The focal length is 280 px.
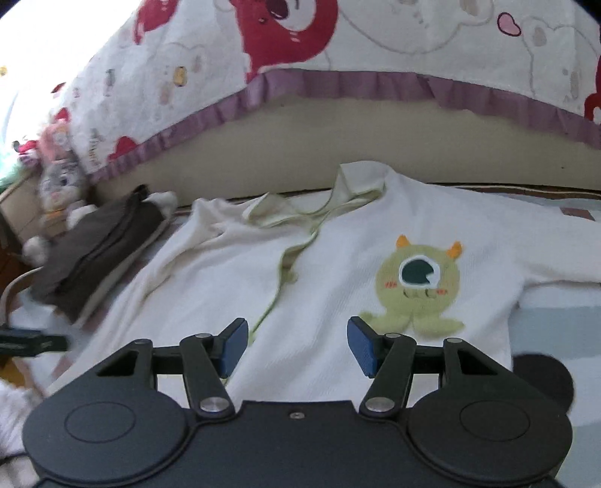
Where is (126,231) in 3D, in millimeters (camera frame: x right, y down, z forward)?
(-338, -64, 496)

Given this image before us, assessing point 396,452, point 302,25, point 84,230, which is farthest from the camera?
point 84,230

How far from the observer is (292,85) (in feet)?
1.101

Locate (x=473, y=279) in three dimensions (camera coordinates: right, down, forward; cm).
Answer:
(17.8, 1.6, 24.4)

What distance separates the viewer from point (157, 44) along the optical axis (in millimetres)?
393

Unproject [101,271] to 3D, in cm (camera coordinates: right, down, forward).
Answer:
(-35.9, 1.6, 43.9)

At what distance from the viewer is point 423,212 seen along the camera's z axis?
1.142ft

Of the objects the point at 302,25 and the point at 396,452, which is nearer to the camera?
the point at 396,452

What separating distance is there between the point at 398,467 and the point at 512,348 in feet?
0.743

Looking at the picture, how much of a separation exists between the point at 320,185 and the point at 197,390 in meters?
0.471

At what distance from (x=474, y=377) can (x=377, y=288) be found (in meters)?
0.223

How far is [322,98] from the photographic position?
38.5 centimetres

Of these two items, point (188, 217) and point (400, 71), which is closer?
point (400, 71)

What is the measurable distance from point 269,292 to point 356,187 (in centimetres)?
22.3

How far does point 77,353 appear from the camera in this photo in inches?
15.14

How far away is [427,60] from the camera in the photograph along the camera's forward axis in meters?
0.281

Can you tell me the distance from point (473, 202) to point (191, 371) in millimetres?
393

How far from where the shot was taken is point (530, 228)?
0.854 ft

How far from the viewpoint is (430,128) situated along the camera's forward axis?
1.159ft

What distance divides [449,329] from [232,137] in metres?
0.476

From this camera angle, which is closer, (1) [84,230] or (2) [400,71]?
(2) [400,71]

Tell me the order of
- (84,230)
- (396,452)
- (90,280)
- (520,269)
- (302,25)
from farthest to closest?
1. (84,230)
2. (90,280)
3. (302,25)
4. (520,269)
5. (396,452)

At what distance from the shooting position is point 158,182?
64.4 centimetres
